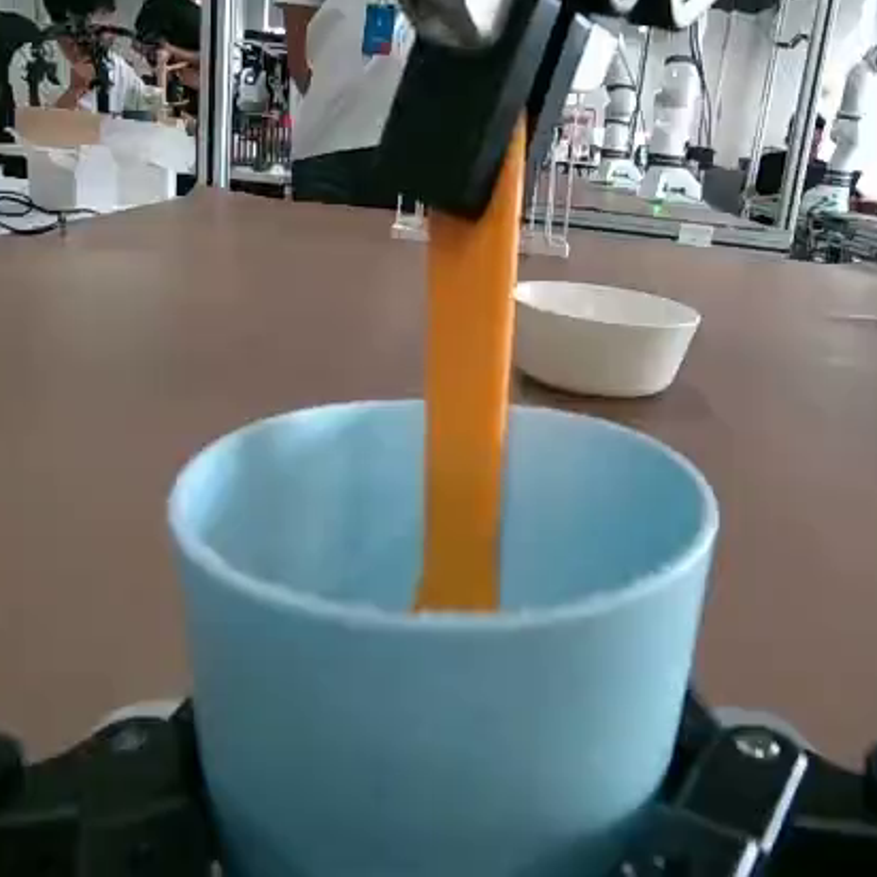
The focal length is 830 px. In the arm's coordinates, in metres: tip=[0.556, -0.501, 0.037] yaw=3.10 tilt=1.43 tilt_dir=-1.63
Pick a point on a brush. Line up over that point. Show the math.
Brush: at (471, 399)
Going straight down, the gripper lands at: (460, 645)
Gap right in the image ≈ -0.001 m
Gap up in the image ≈ -0.019 m, ignoring height (the point only appears above the landing spot because of the viewpoint)
Image right, in the arm's axes = (cos(yaw), sin(yaw)) = (cos(3.10), sin(3.10)) = (-0.999, 0.042)
Image up, in the arm's axes = (-sin(yaw), cos(yaw)) = (-0.042, -0.999)
Move = gap right × image right + gap up × image up = -0.001 × (-0.999, 0.042) + (-0.019) × (-0.042, -0.999) = (0.002, 0.019) m
Goal = tip + move = (0.556, -0.501) + (0.002, 0.019) = (0.558, -0.482) m
Length of the move = √(0.002² + 0.019²) = 0.019 m
Lined up before moving (within 0.02 m)? 0.019 < 0.02, so yes
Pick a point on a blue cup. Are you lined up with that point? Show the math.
Blue cup: at (439, 643)
Going straight down, the gripper lands at: (460, 645)
Gap right in the image ≈ -0.001 m
Gap up in the image ≈ -0.072 m
Image right, in the arm's axes = (cos(yaw), sin(yaw)) = (cos(3.10), sin(3.10)) = (-0.999, 0.042)
Image up, in the arm's axes = (-sin(yaw), cos(yaw)) = (-0.042, -0.999)
Move = gap right × image right + gap up × image up = -0.001 × (-0.999, 0.042) + (-0.072) × (-0.042, -0.999) = (0.004, 0.072) m
Goal = tip + move = (0.556, -0.501) + (0.004, 0.072) = (0.560, -0.429) m
Length of the move = √(0.004² + 0.072²) = 0.072 m
Lined up (within 0.02 m)? 0.072 ≥ 0.02, so no
